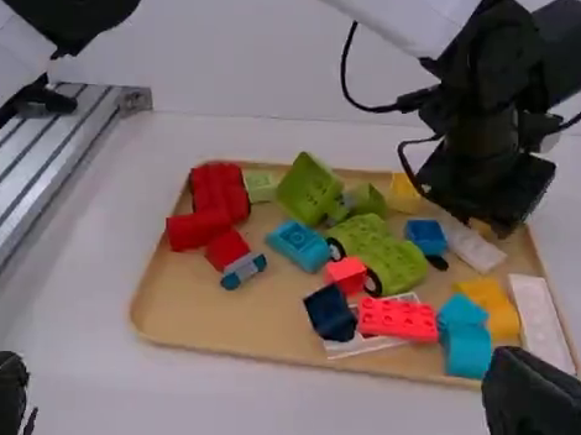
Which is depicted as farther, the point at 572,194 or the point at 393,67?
the point at 393,67

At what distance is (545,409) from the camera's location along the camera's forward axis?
80 mm

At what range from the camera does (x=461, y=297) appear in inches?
16.78

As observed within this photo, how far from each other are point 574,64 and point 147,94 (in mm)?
546

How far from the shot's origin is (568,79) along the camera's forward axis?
0.37 meters

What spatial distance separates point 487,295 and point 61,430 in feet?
1.21

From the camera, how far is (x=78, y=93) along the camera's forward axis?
0.68 meters

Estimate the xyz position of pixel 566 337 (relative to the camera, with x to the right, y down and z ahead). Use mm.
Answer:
(229, 100, 423)

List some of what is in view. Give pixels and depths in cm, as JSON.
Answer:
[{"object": "knobbly red brick", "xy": [396, 318], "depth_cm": 41.4}, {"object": "long white brick", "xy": [543, 323], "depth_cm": 43.1}]

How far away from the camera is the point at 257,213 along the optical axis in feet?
1.78

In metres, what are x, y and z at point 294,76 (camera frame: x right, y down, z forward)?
(0.005, -0.196, 0.667)

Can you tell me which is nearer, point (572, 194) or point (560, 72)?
point (560, 72)

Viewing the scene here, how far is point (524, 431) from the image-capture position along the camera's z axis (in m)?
0.09

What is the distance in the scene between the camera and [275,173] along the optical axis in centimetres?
59.7

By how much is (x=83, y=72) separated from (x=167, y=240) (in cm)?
35.1

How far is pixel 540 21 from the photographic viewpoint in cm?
36.4

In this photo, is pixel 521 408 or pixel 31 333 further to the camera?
pixel 31 333

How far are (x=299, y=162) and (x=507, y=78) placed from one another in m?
0.24
